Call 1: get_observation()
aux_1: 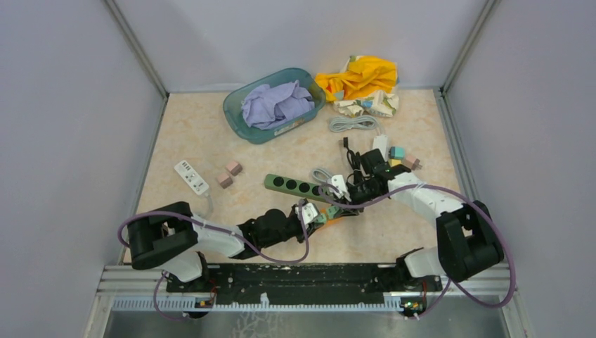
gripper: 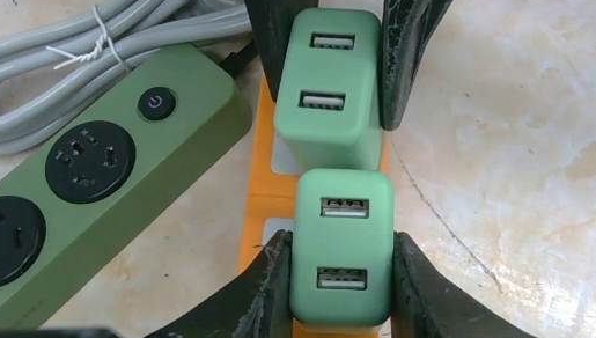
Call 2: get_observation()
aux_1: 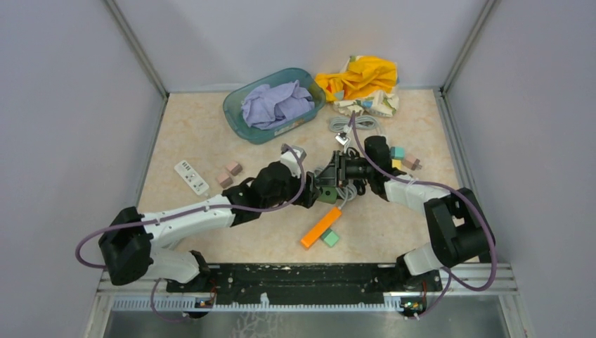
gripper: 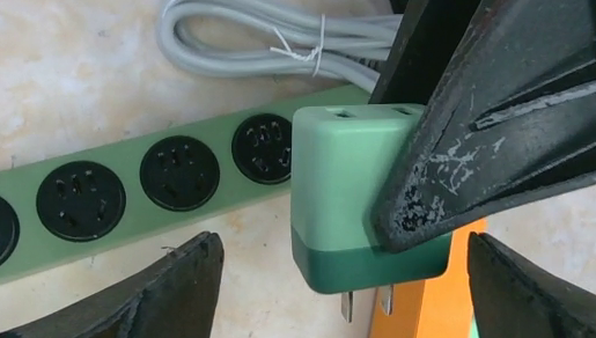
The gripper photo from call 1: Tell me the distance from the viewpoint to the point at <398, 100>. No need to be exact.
The camera is 6 inches from the point at <398, 100>.
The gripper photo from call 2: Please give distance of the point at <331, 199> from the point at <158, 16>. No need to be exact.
Somewhere around 7 inches.
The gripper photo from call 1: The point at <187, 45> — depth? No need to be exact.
9 inches, roughly.
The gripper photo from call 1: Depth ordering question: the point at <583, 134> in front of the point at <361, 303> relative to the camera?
no
